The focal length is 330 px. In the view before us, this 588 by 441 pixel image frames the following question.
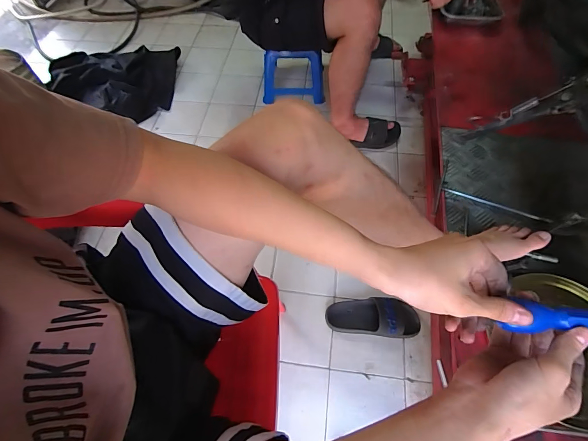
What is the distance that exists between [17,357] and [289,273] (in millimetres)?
755

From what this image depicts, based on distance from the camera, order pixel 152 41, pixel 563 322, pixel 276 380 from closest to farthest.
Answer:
pixel 563 322 → pixel 276 380 → pixel 152 41

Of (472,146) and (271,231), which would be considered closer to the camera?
(271,231)

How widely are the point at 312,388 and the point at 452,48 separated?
1.14 m

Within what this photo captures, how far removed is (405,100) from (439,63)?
0.32 m

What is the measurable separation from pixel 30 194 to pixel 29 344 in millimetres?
126

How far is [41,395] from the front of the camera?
27.5cm

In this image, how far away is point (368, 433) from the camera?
285mm

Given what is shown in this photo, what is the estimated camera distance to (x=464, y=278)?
28.1cm

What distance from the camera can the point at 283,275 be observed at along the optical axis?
38.83 inches

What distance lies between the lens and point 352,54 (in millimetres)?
958

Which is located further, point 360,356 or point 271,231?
point 360,356

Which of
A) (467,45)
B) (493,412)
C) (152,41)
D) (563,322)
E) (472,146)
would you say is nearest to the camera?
(493,412)

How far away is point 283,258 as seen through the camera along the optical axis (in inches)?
39.09

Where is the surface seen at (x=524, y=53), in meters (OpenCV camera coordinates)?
(0.672, -0.485, 0.953)

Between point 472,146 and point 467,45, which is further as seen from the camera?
point 467,45

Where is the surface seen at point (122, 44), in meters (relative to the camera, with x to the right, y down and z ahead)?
(-0.876, -0.899, 1.675)

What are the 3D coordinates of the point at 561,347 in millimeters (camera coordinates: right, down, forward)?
(229, 109, 280)

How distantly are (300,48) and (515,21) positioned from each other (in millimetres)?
764

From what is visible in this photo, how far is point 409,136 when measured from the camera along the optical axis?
4.279ft

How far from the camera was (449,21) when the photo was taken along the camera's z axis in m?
1.09

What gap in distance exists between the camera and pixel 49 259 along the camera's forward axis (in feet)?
0.95

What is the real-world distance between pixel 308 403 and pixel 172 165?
0.73 meters
